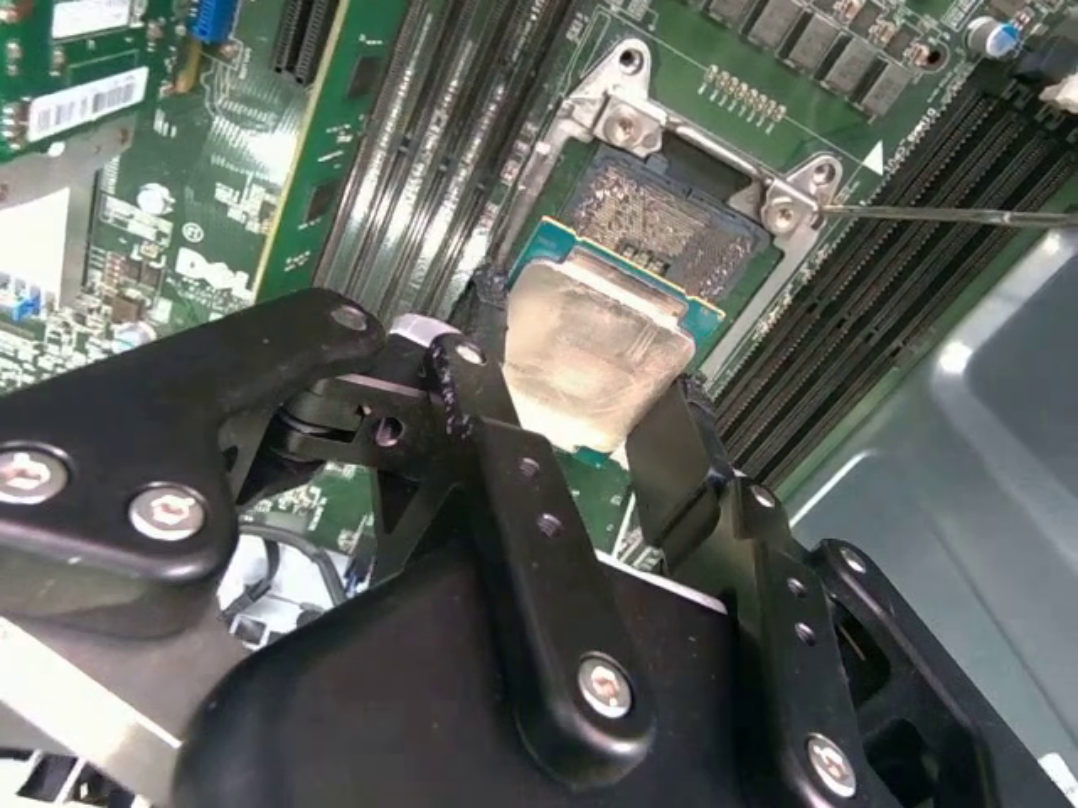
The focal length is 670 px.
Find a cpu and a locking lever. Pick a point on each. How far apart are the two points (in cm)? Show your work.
Cpu: pixel (592, 347), depth ≈ 14.5 cm
Locking lever: pixel (960, 216), depth ≈ 12.7 cm
Offset in the image plane ≈ 7.3 cm
Depth offset = 14.5 - 12.7 = 1.8 cm
Total distance = √(offset in the image plane² + depth offset²) = √(7.3² + 1.8²) = 7.5 cm
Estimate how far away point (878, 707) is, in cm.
9.5
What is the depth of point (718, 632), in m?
0.088
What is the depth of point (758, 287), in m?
0.182
